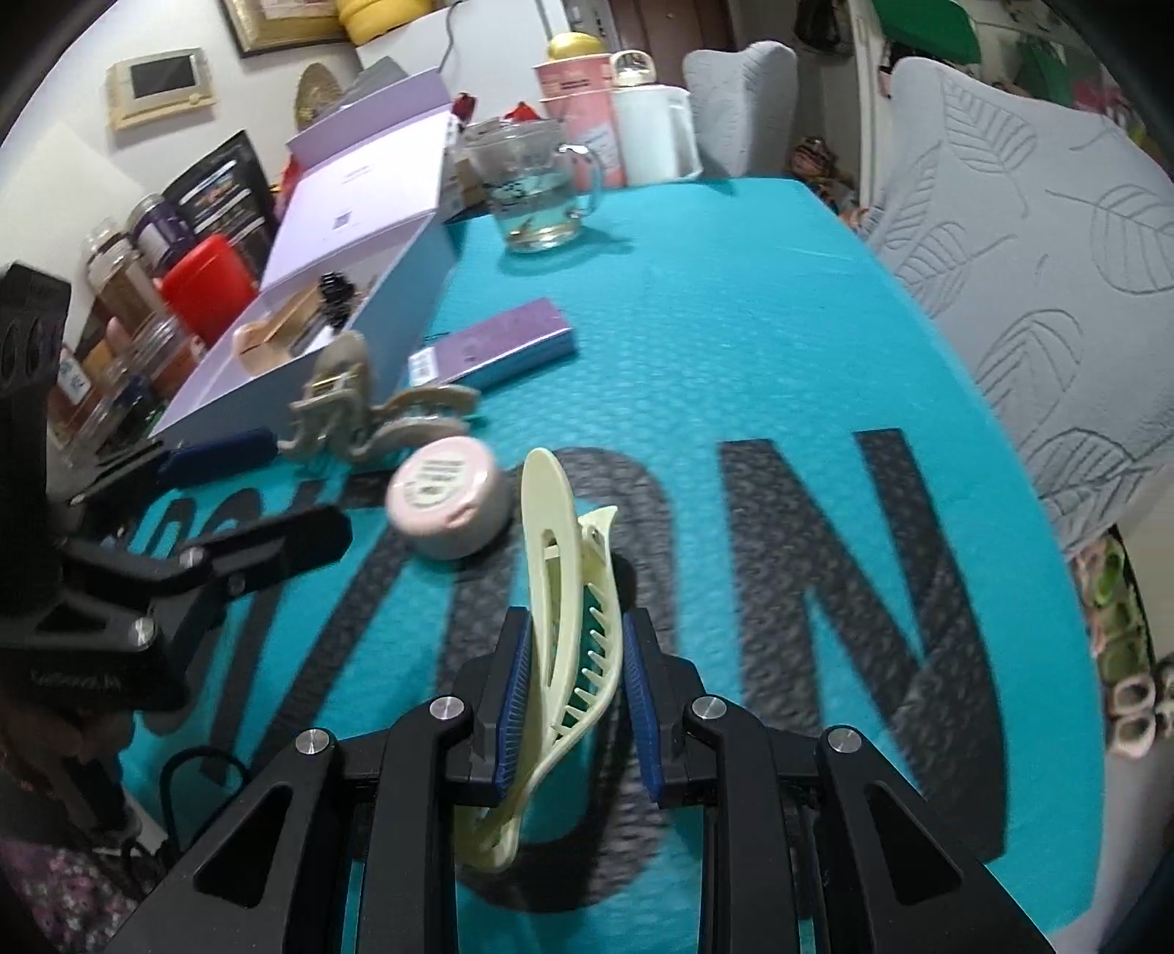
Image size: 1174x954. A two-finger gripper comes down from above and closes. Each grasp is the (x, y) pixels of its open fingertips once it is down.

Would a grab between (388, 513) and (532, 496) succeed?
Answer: Yes

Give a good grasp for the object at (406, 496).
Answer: [[389, 557], [522, 456]]

